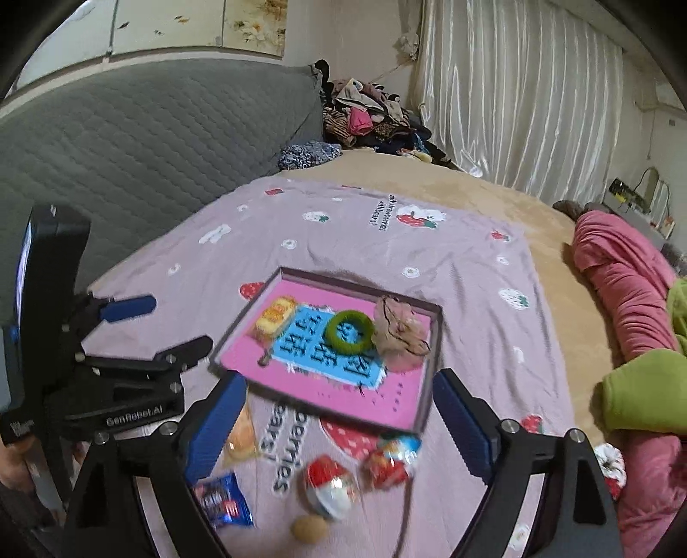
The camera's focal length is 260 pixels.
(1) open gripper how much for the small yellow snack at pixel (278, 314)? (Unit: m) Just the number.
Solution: 0.044
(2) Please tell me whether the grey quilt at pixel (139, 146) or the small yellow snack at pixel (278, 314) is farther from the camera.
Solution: grey quilt
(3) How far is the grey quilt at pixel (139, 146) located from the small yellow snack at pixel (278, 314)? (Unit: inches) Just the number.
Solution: 26.5
